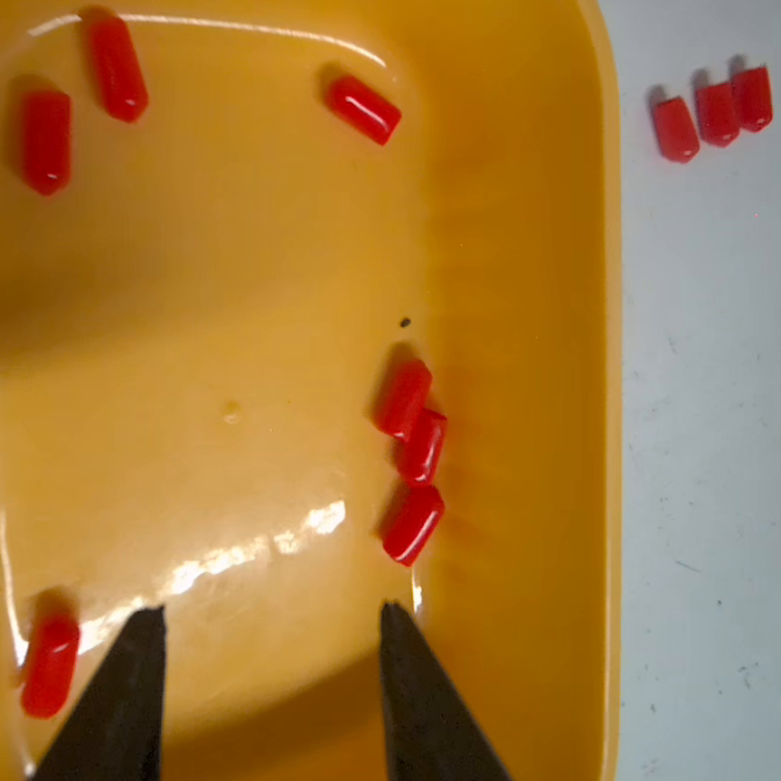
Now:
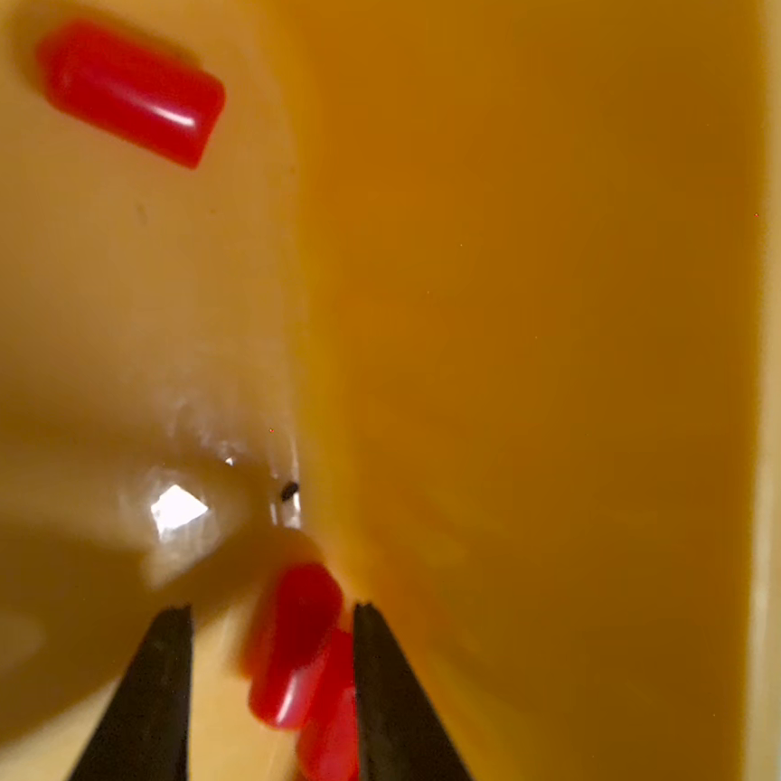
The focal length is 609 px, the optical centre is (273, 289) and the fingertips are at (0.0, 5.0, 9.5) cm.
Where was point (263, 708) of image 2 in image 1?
[385, 429]
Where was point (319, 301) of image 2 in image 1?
[429, 222]
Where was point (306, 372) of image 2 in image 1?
[419, 259]
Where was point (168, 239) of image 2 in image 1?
[365, 178]
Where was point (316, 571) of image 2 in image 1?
[416, 362]
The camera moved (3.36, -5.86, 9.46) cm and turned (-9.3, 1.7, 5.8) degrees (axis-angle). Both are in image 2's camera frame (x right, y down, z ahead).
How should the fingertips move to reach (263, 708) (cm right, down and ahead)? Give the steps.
Match in image 1: (385, 429)
Lens distortion: small
Corrected for the turn = (385, 429) rotated by (9.3, -1.7, -5.8) degrees = (372, 317)
Parallax in y = 317 - 708 = -391 px
Pixels from centre = 317 - 289 = 28 px
Depth = (focal length × move down - pixels from centre × move ahead) / parallax = (609 × (-5.86) - 28 × 9.46) / (-391) = (-3568.74 - 264.88) / (-391) = -3833.62 / (-391) = 9.8 cm
Right of the camera ≈ -0.2 cm
Down from the camera ≈ 6.3 cm
From the fingertips = (right, down, depth) - fingertips = (-0.2, 6.3, 9.8) - (0.0, 5.0, 9.5) = (-0.2, 1.3, 0.3) cm
If I closed now, would that point be between the fingertips? maybe
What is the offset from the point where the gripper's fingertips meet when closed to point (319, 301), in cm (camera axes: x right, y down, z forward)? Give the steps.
Match in image 1: (429, 222)
Lens distortion: small
Corrected for the turn = (429, 222) rotated by (9.3, -1.7, -5.8) degrees = (402, 105)
Parallax in y = 105 - 301 = -196 px
Pixels from centre = 105 - 289 = -184 px
Depth = (focal length × move down - pixels from centre × move ahead) / parallax = (609 × (-5.86) - (-184) × 9.46) / (-196) = (-3568.74 - (-1740.64)) / (-196) = -1828.1 / (-196) = 9.3 cm
Right of the camera = (x - centre x) × depth / focal length = (319 - 273) × 9.3 / 609 = 0.7 cm
Down from the camera = (y - centre y) × depth / focal length = (301 - 289) × 9.3 / 609 = 0.2 cm
From the fingertips = (right, down, depth) - fingertips = (0.7, 0.2, 9.3) - (0.0, 5.0, 9.5) = (0.7, -4.8, -0.2) cm
If I closed now, would that point be between the fingertips? no
